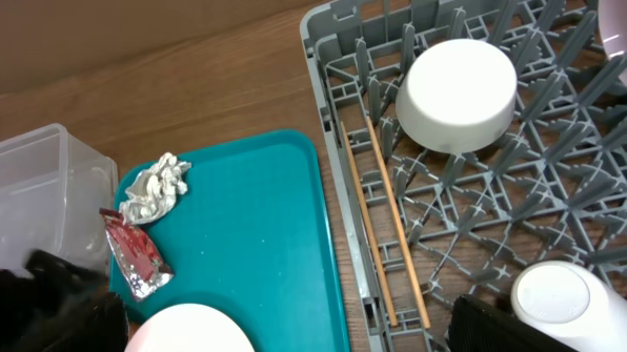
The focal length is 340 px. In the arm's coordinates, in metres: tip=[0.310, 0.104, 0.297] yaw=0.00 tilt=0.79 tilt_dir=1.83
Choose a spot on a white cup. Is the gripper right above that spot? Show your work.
White cup: at (563, 299)
Going straight down, the gripper lands at: (358, 305)
Error right in the image ≈ 0.147 m
Error up in the image ≈ 0.004 m
Image right, in the arm's axes = (cos(yaw), sin(yaw)) = (cos(0.00), sin(0.00)) = (1.000, 0.000)
Image up, in the arm's axes = (-sin(yaw), cos(yaw)) = (0.000, 1.000)
Move = error right × image right + error up × image up = 0.147 × (1.000, 0.000) + 0.004 × (0.000, 1.000) = (0.147, 0.004) m
Goal = tip + move = (0.310, 0.104) + (0.147, 0.004) = (0.457, 0.108) m
Distance to move = √(0.147² + 0.004²) = 0.147 m
Lined up (within 0.02 m)? 0.147 ≥ 0.02, so no
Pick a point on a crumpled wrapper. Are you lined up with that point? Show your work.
Crumpled wrapper: at (156, 188)
Going straight down, the gripper lands at: (358, 305)
Error right in the image ≈ -0.259 m
Error up in the image ≈ 0.148 m
Image right, in the arm's axes = (cos(yaw), sin(yaw)) = (cos(0.00), sin(0.00)) = (1.000, 0.000)
Image up, in the arm's axes = (-sin(yaw), cos(yaw)) = (0.000, 1.000)
Move = error right × image right + error up × image up = -0.259 × (1.000, 0.000) + 0.148 × (0.000, 1.000) = (-0.259, 0.148) m
Goal = tip + move = (0.310, 0.104) + (-0.259, 0.148) = (0.051, 0.252) m
Distance to move = √((-0.259)² + 0.148²) = 0.298 m
Lined up (within 0.02 m)? 0.298 ≥ 0.02, so no
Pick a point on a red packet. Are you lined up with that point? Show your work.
Red packet: at (135, 257)
Going straight down, the gripper lands at: (358, 305)
Error right in the image ≈ -0.277 m
Error up in the image ≈ 0.055 m
Image right, in the arm's axes = (cos(yaw), sin(yaw)) = (cos(0.00), sin(0.00)) = (1.000, 0.000)
Image up, in the arm's axes = (-sin(yaw), cos(yaw)) = (0.000, 1.000)
Move = error right × image right + error up × image up = -0.277 × (1.000, 0.000) + 0.055 × (0.000, 1.000) = (-0.277, 0.055) m
Goal = tip + move = (0.310, 0.104) + (-0.277, 0.055) = (0.033, 0.159) m
Distance to move = √((-0.277)² + 0.055²) = 0.282 m
Lined up (within 0.02 m)? 0.282 ≥ 0.02, so no
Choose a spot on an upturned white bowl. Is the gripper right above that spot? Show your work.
Upturned white bowl: at (457, 94)
Going straight down, the gripper lands at: (358, 305)
Error right in the image ≈ 0.110 m
Error up in the image ≈ 0.193 m
Image right, in the arm's axes = (cos(yaw), sin(yaw)) = (cos(0.00), sin(0.00)) = (1.000, 0.000)
Image up, in the arm's axes = (-sin(yaw), cos(yaw)) = (0.000, 1.000)
Move = error right × image right + error up × image up = 0.110 × (1.000, 0.000) + 0.193 × (0.000, 1.000) = (0.110, 0.193) m
Goal = tip + move = (0.310, 0.104) + (0.110, 0.193) = (0.420, 0.297) m
Distance to move = √(0.110² + 0.193²) = 0.222 m
Lined up (within 0.02 m)? 0.222 ≥ 0.02, so no
